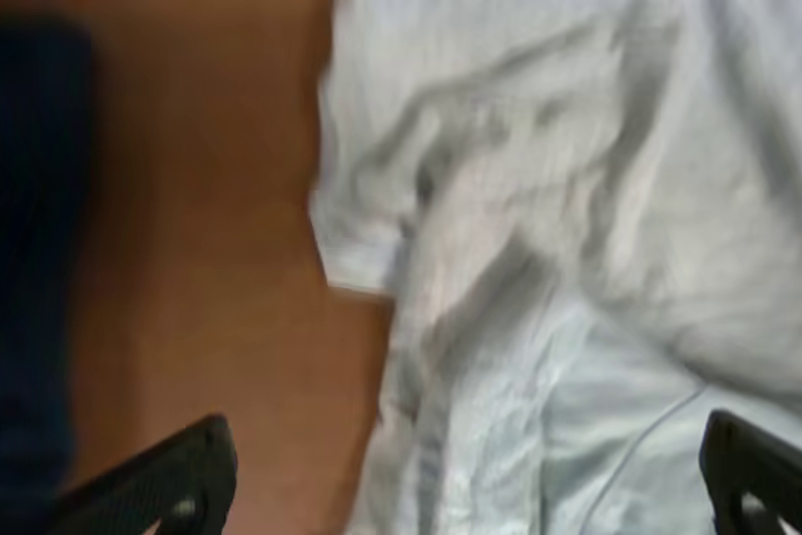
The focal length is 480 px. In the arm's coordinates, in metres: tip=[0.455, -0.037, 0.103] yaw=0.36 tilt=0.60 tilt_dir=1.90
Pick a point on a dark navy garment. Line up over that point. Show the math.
Dark navy garment: pixel (43, 51)
Where the gripper would land: (463, 385)
Error right in the image ≈ -0.186 m
Error up in the image ≈ 0.142 m
Image right, in the arm's axes = (cos(yaw), sin(yaw)) = (cos(0.36), sin(0.36)) = (0.936, 0.352)
Image up, in the arm's axes = (-sin(yaw), cos(yaw)) = (-0.352, 0.936)
Move = error right × image right + error up × image up = -0.186 × (0.936, 0.352) + 0.142 × (-0.352, 0.936) = (-0.224, 0.067) m
Target = tip + move = (0.455, -0.037) + (-0.224, 0.067) = (0.231, 0.030) m
Length of the move = √((-0.224)² + 0.067²) = 0.234 m
Lined up already (within 0.02 m)? 0.234 ≥ 0.02, so no
